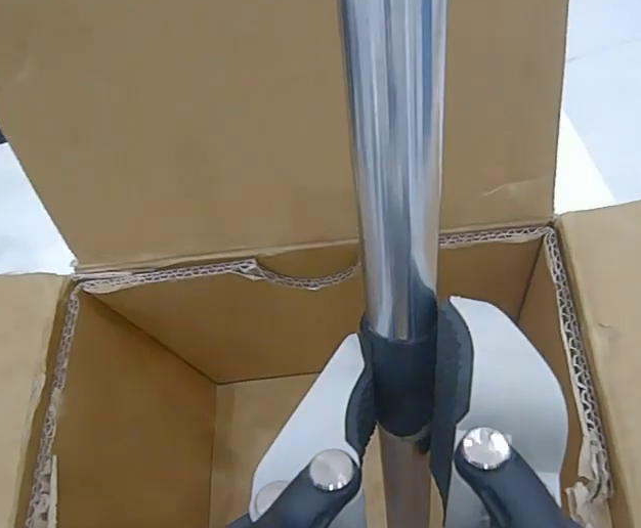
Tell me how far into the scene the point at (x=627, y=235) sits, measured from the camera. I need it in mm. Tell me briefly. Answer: Somewhere near 196 millimeters.
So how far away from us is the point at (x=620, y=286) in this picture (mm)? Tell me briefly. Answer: Approximately 188 millimeters.
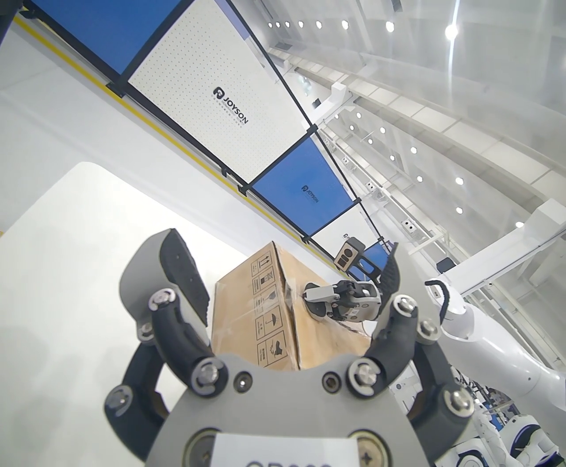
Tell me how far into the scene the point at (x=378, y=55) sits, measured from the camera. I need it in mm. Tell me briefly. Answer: Somewhere near 7042 millimeters.
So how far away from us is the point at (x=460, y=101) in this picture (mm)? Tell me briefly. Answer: Approximately 6120 millimeters.
